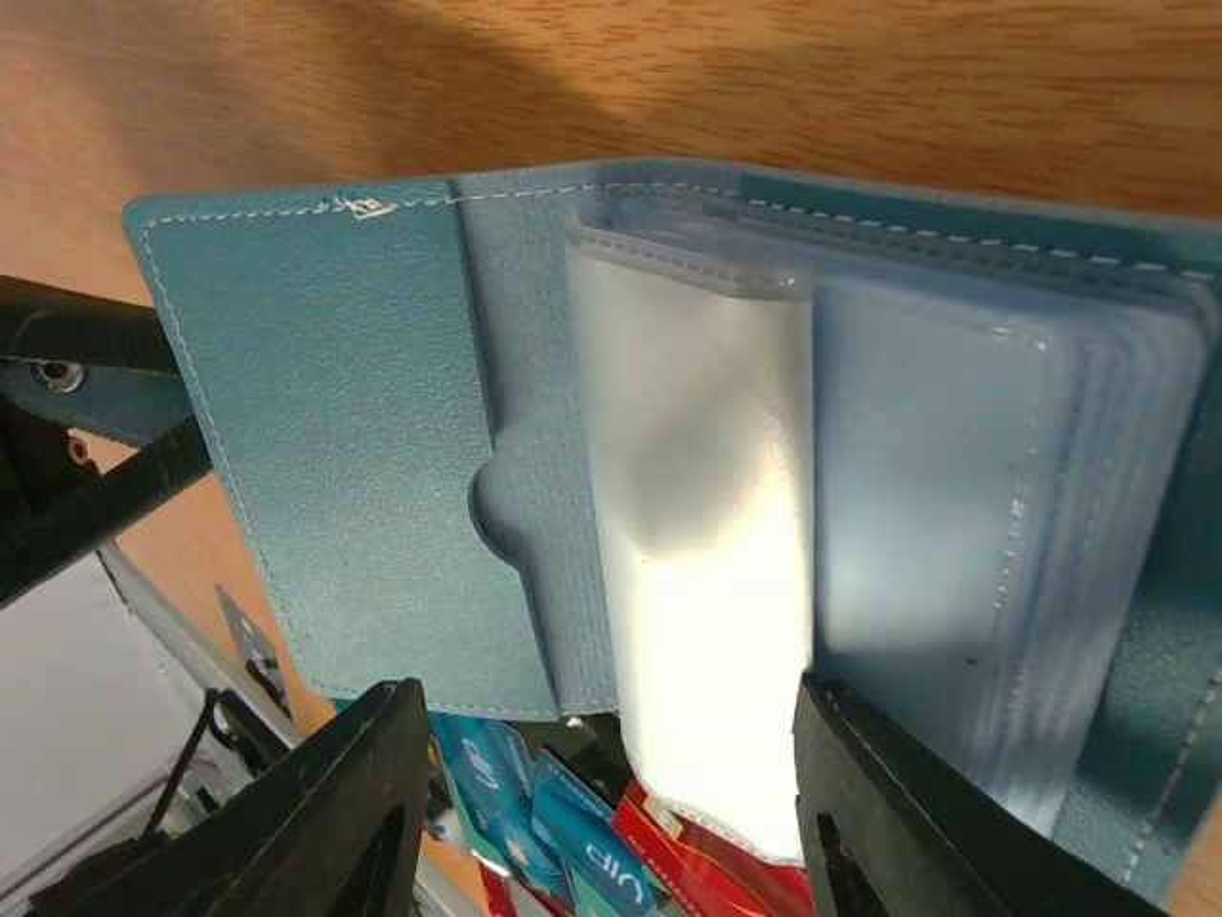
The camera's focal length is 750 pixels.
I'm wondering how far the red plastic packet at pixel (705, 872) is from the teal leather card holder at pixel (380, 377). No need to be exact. 13 centimetres
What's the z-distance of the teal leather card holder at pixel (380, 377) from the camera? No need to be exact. 11 centimetres
